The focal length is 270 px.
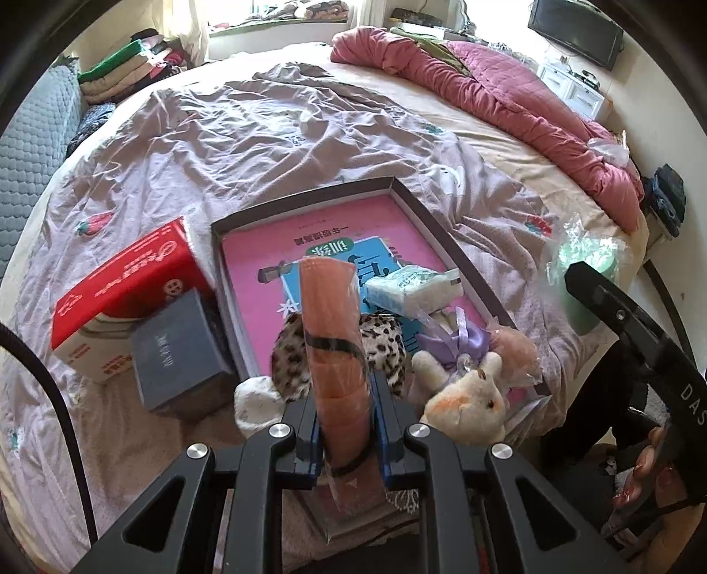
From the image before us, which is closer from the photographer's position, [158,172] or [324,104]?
[158,172]

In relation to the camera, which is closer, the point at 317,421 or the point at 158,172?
the point at 317,421

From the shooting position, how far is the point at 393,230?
295mm

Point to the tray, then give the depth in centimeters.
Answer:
[446, 239], 26.4 centimeters

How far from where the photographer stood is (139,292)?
16.2 cm

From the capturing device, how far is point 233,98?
0.506 m

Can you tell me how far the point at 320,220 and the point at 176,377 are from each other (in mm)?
217

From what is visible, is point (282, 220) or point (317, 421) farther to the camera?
point (282, 220)

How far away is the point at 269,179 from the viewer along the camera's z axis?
12.26 inches

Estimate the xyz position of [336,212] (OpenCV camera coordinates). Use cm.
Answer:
(-1.6, -11.1, 29.8)

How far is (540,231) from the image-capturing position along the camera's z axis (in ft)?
1.080

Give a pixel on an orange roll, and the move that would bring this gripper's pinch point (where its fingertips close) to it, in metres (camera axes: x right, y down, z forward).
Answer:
(334,349), offset (-0.005, -0.023, -0.051)

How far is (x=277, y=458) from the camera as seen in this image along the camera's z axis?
70 millimetres

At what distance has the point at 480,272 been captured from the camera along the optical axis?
0.865ft

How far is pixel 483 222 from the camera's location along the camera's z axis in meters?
0.306

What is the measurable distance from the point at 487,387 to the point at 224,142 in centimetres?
53.0

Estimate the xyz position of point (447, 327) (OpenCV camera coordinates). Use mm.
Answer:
(66, 13, 178)

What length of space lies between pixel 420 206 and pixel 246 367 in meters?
0.242

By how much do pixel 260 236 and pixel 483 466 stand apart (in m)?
0.276
